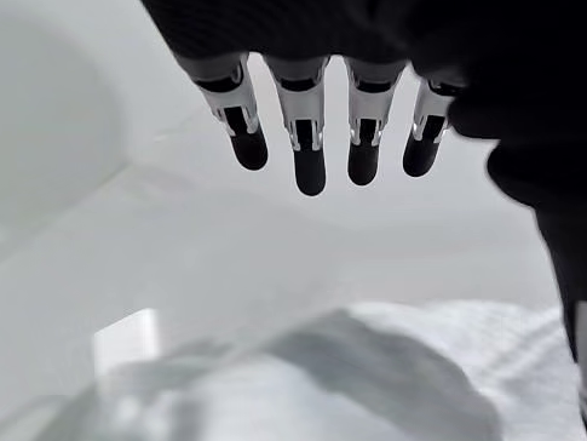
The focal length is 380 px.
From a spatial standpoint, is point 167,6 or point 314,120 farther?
point 314,120

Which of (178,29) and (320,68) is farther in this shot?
(320,68)

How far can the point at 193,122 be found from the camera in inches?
22.74

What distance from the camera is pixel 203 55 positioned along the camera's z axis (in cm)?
11.1

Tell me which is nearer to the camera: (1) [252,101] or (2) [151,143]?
(1) [252,101]

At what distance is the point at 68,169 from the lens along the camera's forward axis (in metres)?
0.537

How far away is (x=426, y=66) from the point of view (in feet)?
0.242

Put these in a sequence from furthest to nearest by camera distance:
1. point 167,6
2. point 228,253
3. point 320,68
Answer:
point 228,253
point 320,68
point 167,6

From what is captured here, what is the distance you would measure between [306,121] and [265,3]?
0.279 ft

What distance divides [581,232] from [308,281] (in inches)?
13.14

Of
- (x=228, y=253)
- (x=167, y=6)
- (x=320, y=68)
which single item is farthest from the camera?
(x=228, y=253)

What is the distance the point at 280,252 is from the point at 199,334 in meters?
0.117

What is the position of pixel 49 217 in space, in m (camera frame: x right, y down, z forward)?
(-0.315, -0.002, 0.535)

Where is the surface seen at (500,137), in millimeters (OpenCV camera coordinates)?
(37, -15, 66)

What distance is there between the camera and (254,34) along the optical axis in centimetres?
9.7

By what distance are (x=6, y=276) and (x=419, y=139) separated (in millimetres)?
487

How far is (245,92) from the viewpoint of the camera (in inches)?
6.01

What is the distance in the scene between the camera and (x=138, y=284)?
43.2cm

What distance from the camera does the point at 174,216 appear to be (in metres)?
0.483

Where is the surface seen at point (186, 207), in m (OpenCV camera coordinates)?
(-0.130, -0.015, 0.488)

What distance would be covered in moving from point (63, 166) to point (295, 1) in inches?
21.11

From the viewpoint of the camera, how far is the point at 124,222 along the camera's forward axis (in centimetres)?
49.0

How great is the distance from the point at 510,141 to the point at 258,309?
34.1 centimetres
